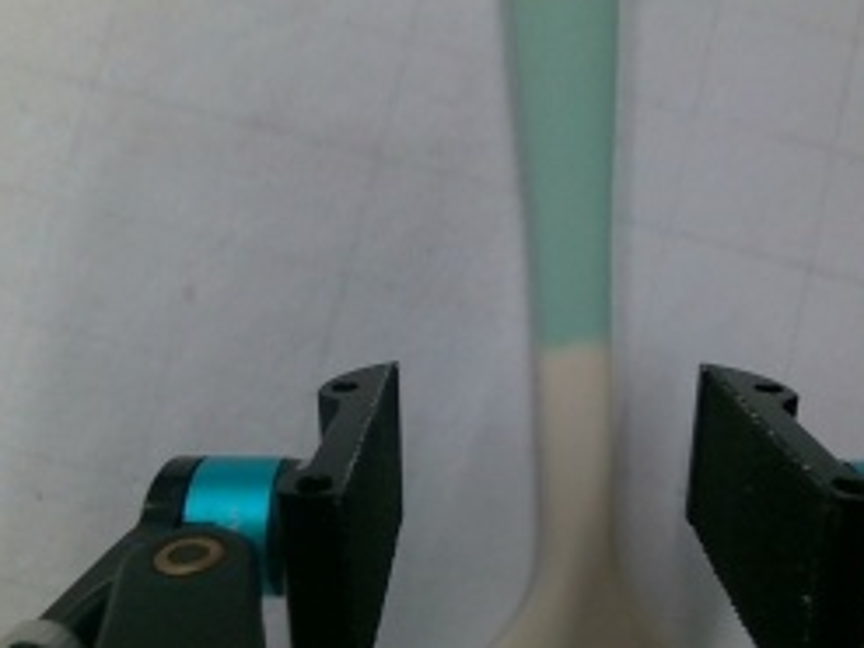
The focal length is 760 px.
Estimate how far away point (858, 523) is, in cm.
6.8
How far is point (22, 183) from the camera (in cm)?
12.2
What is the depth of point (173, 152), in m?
0.12
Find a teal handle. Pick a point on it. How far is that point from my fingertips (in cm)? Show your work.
Where the fingertips would meet: pixel (540, 439), depth ≈ 11.4 cm
Teal handle: pixel (564, 180), depth ≈ 12.4 cm
Ahead = object depth - fingertip depth = 12.4 - 11.4 = 1.0 cm
Right of the fingertips ≈ 0.5 cm
Down from the fingertips ≈ -4.2 cm
Total distance = √(ahead² + right² + down²) = √(1.0² + 0.5² + (-4.2)²) = 4.3 cm
